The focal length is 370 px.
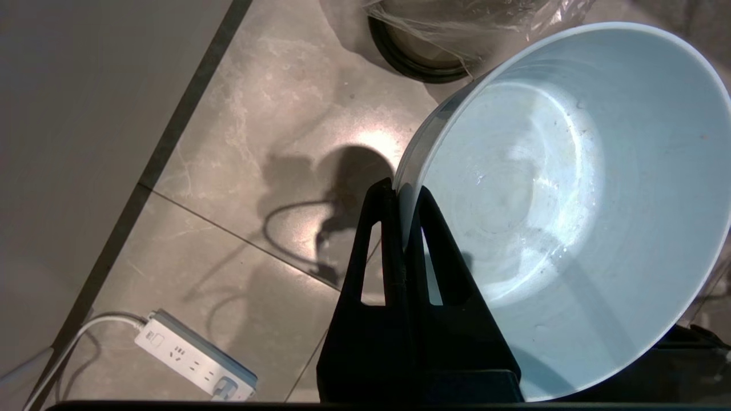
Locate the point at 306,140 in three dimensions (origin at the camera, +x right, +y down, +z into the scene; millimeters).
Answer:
(-98, -121, 619)

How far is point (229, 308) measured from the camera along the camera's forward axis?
64.3 centimetres

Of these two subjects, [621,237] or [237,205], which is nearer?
[621,237]

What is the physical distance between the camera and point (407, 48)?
0.591 m

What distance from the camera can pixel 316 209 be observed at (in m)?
0.636

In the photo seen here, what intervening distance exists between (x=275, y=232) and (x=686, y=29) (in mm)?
795

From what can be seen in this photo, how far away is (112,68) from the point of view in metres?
0.342

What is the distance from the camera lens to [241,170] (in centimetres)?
61.7

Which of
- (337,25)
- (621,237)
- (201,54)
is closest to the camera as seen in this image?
(621,237)

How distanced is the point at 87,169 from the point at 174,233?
25.4 centimetres

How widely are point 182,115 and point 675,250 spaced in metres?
0.639

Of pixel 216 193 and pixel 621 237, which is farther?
pixel 216 193

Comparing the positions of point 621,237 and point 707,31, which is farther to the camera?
point 707,31

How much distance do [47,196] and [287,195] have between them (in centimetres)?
32.9

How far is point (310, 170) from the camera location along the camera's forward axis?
0.626 metres

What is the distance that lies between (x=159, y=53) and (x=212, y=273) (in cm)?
36.5

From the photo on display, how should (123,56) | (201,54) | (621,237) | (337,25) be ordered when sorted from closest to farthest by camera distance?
(621,237) → (123,56) → (201,54) → (337,25)

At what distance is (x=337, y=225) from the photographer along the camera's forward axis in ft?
2.109

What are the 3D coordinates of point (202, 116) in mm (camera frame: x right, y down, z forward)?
(-265, -157, 601)

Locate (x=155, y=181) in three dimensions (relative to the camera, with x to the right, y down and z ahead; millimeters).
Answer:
(-345, -52, 608)

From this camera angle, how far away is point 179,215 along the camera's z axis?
0.618 m

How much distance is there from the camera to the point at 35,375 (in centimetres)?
52.2

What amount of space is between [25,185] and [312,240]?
0.389 meters
